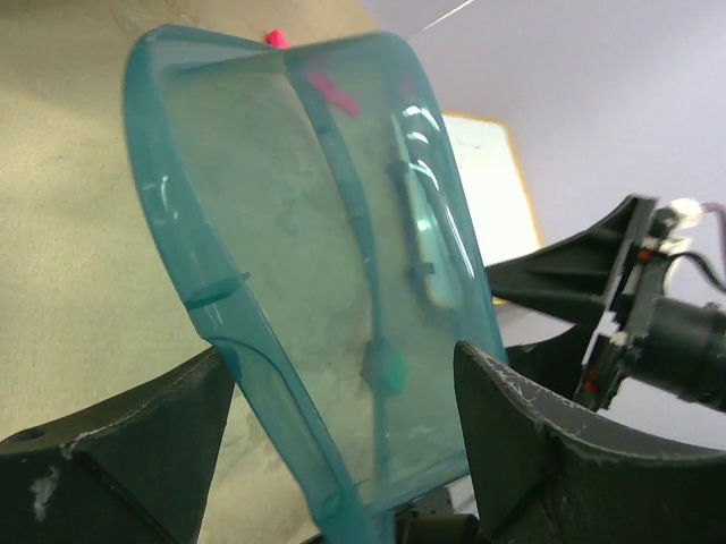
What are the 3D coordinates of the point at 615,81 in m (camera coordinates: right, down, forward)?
(0.361, -0.285, 0.638)

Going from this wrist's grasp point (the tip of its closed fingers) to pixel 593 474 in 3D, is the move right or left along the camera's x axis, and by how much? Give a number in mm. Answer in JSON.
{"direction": "right", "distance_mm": 39}

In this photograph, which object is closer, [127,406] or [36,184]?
[127,406]

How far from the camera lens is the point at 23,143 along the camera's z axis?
0.22m

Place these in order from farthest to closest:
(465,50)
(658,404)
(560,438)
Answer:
1. (465,50)
2. (658,404)
3. (560,438)

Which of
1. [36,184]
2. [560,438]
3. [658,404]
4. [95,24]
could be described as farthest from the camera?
[658,404]

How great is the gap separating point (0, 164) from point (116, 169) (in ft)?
0.19

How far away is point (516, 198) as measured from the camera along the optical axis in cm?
66.9

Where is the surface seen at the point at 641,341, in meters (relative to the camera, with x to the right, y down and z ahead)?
(0.150, 0.036, 0.241)

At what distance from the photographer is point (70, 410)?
0.679 ft

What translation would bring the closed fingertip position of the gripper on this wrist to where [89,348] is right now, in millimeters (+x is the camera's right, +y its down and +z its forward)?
(-134, 12, 73)

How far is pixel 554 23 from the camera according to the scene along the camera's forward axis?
27.55 inches

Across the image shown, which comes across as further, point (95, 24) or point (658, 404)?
point (658, 404)

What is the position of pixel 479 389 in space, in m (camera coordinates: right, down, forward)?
(0.029, 0.029, 0.115)

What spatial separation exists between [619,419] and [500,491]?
0.58 meters

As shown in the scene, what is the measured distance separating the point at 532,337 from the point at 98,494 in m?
0.65

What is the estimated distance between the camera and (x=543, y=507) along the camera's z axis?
0.246 ft

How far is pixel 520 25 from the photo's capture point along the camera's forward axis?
0.73 meters

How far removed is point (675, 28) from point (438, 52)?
36.5 cm

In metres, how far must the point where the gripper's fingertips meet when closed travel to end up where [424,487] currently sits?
0.06

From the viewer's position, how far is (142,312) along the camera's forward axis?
0.25 metres

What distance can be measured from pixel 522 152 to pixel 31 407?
2.256 ft

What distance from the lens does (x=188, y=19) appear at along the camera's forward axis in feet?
1.16

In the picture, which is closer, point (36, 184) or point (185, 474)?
point (185, 474)

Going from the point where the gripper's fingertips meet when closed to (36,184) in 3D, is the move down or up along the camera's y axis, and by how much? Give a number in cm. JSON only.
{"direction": "up", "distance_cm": 7.2}

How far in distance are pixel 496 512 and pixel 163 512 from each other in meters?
0.07

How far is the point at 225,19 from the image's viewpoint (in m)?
0.40
